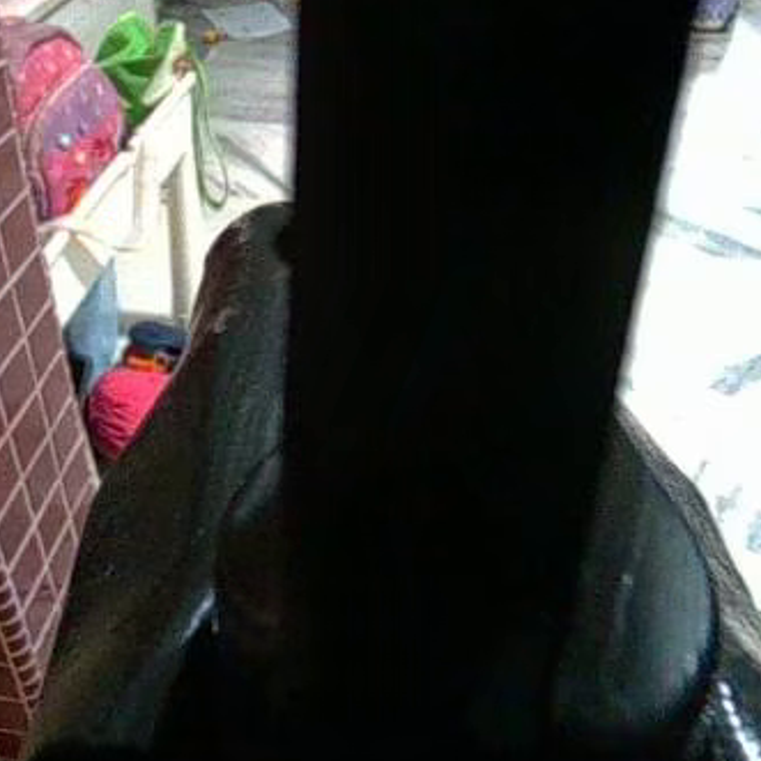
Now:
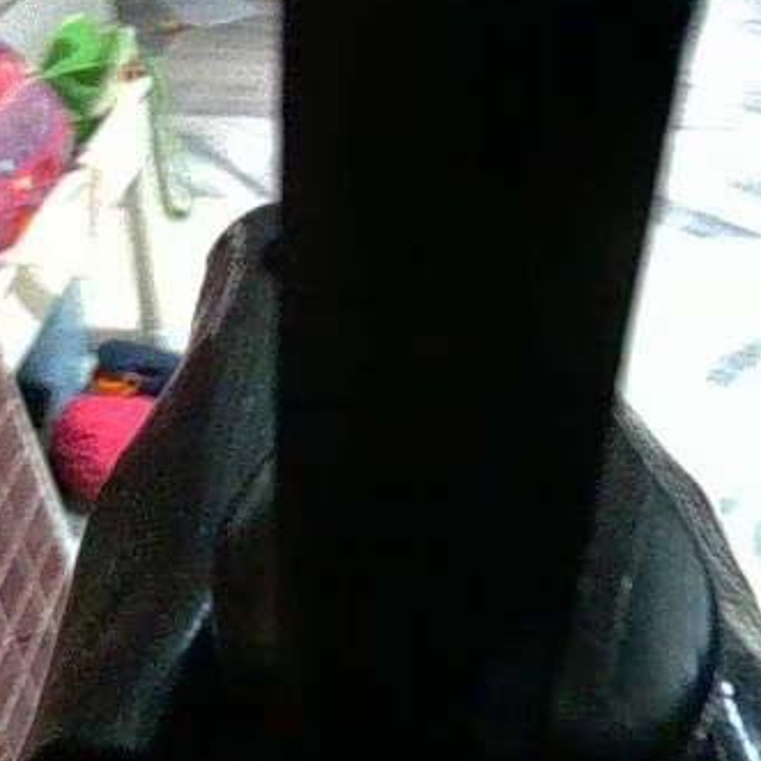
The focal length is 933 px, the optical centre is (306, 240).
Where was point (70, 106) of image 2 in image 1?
[121, 94]
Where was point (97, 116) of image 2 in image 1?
[147, 104]
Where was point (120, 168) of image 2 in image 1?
[164, 156]
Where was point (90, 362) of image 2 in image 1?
[122, 341]
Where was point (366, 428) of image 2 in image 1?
on the gripper
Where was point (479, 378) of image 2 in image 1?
on the gripper
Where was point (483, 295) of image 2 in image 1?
on the gripper
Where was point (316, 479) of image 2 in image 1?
on the gripper
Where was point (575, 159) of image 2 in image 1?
on the gripper
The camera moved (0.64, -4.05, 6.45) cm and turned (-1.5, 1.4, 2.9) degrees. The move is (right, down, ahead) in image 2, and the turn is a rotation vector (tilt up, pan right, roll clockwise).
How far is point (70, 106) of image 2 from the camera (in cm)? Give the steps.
Same point in image 1: (121, 94)
Lens distortion: small
Without the rotation = (121, 94) rotated by (1.5, -1.4, -2.9) degrees = (88, 78)
Parallax in y = 78 − 106 = -28 px
Pixels from centre = 78 − 240 = -162 px
Depth = (focal length × move down − pixels from centre × move ahead) ÷ parallax = (933 × (-4.05) − (-162) × 6.45) ÷ (-28) = (-3778.65 − (-1044.9)) ÷ (-28) = -2733.75 ÷ (-28) = 97.6 cm
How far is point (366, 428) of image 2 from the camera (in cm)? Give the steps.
Same point in image 1: it moves with the camera, so can't triangulate
Depth by eye ≈ 5.5 cm
